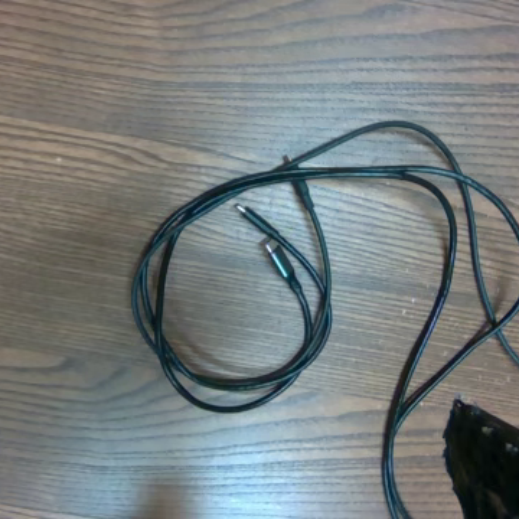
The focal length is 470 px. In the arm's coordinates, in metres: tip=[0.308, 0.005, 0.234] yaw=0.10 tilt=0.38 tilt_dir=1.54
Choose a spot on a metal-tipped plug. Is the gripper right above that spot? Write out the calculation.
Metal-tipped plug: pixel (276, 253)
Going straight down, the gripper lands at: (205, 281)
Offset right in the image ≈ 0.049 m
Offset up in the image ≈ 0.021 m
Image right, in the arm's axes = (cos(yaw), sin(yaw)) = (cos(0.10), sin(0.10)) = (0.995, 0.100)
Image up, in the arm's axes = (-sin(yaw), cos(yaw)) = (-0.100, 0.995)
Move = offset right × image right + offset up × image up = 0.049 × (0.995, 0.100) + 0.021 × (-0.100, 0.995) = (0.047, 0.026) m
Goal = tip + move = (0.308, 0.005) + (0.047, 0.026) = (0.355, 0.031) m
Length of the move = √(0.047² + 0.026²) = 0.054 m
Lined up (within 0.02 m)? 0.054 ≥ 0.02, so no
